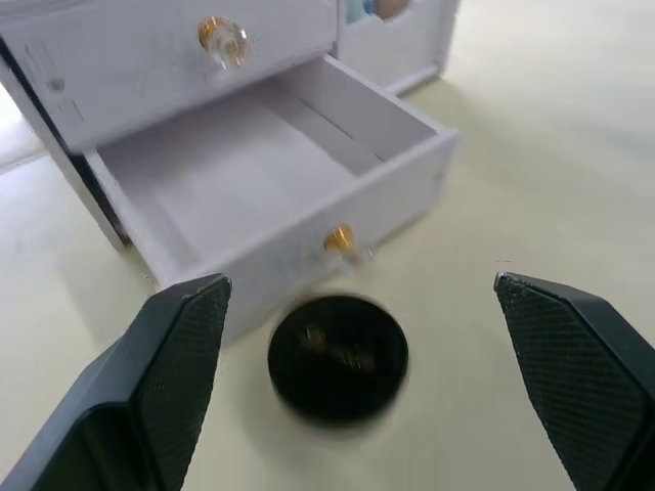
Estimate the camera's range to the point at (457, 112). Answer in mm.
301

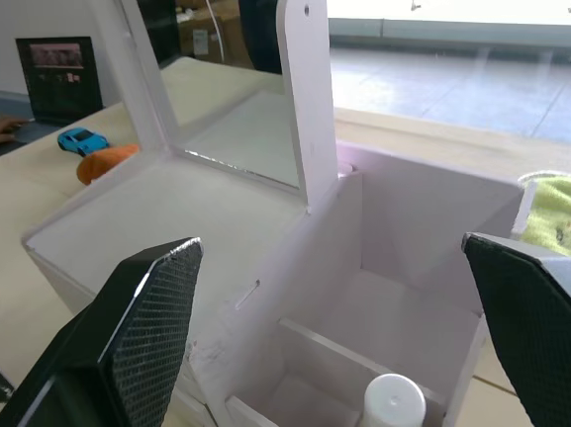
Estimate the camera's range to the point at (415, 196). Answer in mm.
269

